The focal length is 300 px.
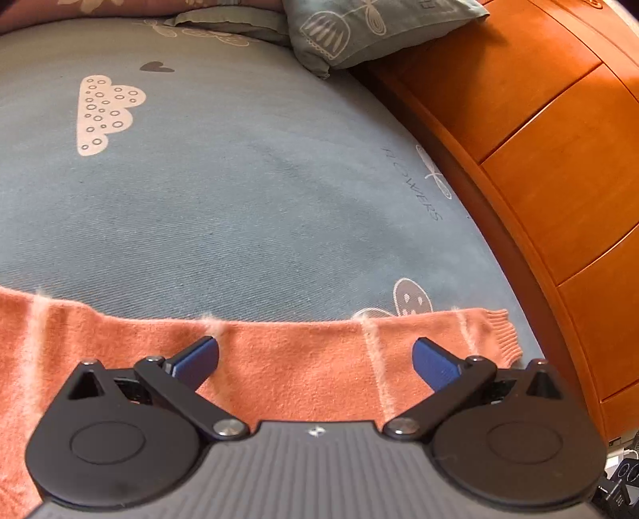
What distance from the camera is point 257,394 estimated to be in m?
0.15

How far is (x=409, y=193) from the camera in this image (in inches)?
15.01

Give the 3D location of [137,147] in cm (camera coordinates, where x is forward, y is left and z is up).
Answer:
(18.7, 13.9, 9.4)

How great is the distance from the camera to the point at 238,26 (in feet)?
1.35

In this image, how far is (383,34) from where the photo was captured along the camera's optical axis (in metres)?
0.40

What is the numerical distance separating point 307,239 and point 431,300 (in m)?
0.14

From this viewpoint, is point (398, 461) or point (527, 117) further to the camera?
point (527, 117)

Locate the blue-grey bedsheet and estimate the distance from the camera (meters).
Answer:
(247, 192), 0.225 meters

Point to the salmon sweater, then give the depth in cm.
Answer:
[295,359], 17.4 cm

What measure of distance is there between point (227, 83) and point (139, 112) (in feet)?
0.45

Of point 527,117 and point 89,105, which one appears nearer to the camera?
point 89,105

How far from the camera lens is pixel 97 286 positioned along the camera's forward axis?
0.13 metres

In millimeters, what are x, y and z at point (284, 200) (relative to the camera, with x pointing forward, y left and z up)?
(243, 27, 57)

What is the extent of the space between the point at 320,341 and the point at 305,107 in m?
0.31

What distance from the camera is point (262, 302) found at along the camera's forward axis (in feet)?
0.61

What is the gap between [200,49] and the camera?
0.32 metres

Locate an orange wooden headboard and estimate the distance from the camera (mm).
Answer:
[539,132], 360 mm

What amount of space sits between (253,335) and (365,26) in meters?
0.53

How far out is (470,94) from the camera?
1.408ft
